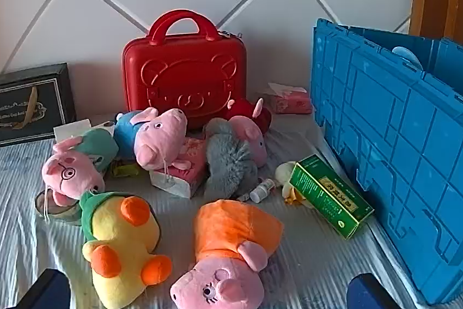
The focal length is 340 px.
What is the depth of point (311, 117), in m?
0.850
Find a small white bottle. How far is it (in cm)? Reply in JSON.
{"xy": [259, 189], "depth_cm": 62.2}
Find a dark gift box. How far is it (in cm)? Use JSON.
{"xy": [22, 108], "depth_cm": 75.5}
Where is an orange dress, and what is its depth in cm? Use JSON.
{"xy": [235, 230], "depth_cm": 45.1}
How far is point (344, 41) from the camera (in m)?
0.528
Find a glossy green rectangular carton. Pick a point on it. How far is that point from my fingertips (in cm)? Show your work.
Where the fingertips would meet: at (204, 265), depth ≈ 13.1 cm
Glossy green rectangular carton: at (331, 194), depth ≈ 53.7 cm
Ahead = object depth - fingertip depth = 53.7 - 13.1 = 40.6 cm
Right of the fingertips ≈ 21.4 cm
Down from the fingertips ≈ -0.7 cm
Distance = √(ahead² + right² + down²) = √(40.6² + 21.4² + (-0.7)²) = 45.9 cm
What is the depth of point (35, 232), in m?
0.549
